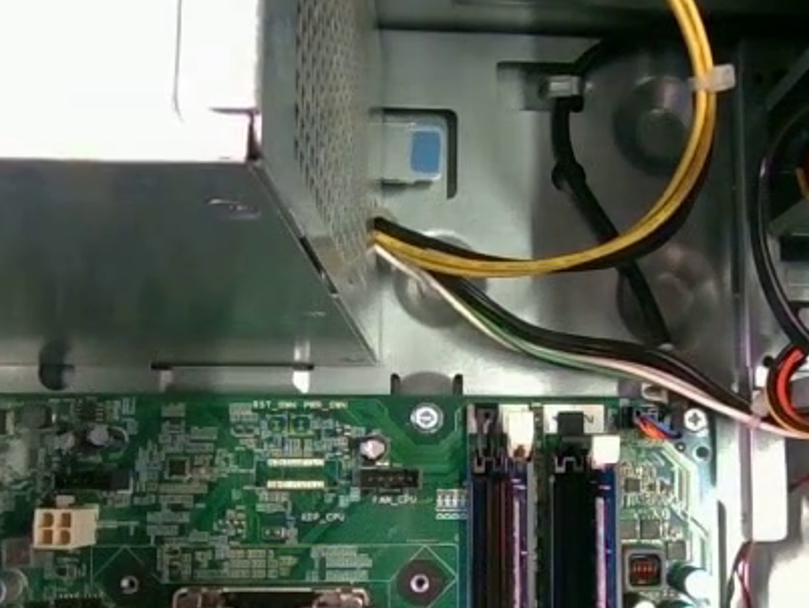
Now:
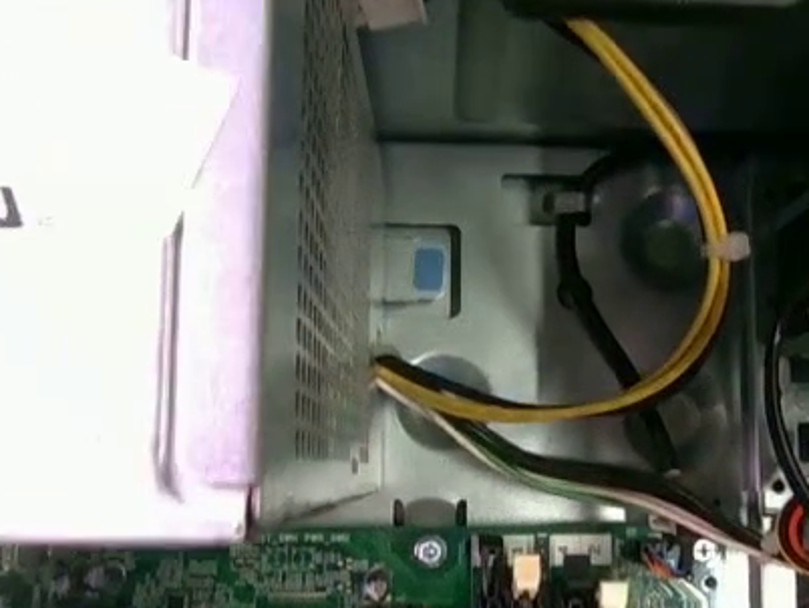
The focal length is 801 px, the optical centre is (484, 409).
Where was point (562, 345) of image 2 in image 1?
[556, 226]
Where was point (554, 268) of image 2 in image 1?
[549, 153]
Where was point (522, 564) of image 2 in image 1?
[516, 422]
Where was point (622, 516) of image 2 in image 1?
[615, 390]
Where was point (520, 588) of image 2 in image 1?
[514, 445]
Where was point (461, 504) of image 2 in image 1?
[458, 378]
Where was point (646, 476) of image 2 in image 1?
[640, 348]
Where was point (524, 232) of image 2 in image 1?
[519, 118]
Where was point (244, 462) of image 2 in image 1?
[246, 87]
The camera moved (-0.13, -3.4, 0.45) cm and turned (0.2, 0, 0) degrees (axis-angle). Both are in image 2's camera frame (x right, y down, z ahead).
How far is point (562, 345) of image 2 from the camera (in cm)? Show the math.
Match in image 1: (556, 226)
Lens distortion: small
Without the rotation = (556, 226) rotated by (-0.2, 0, 0) degrees = (556, 229)
Shift in y = 229 - 345 = -116 px
Pixels from centre = 229 - 409 = -180 px
Depth = (focal length * move down - pixels from centre * move ahead) / shift = (801 * (-3.4) - (-180) * 0.45) / (-116) = (-2723.4 - (-81)) / (-116) = -2642.4 / (-116) = 22.8 cm
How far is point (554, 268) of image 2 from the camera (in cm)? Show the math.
Match in image 1: (549, 153)
Lens distortion: small
Without the rotation = (549, 153) rotated by (-0.2, 0, 0) degrees = (549, 156)
Shift in y = 156 - 268 = -112 px
Pixels from centre = 156 - 409 = -253 px
Depth = (focal length * move down - pixels from centre * move ahead) / shift = (801 * (-3.4) - (-253) * 0.45) / (-112) = (-2723.4 - (-113.85)) / (-112) = -2609.55 / (-112) = 23.3 cm
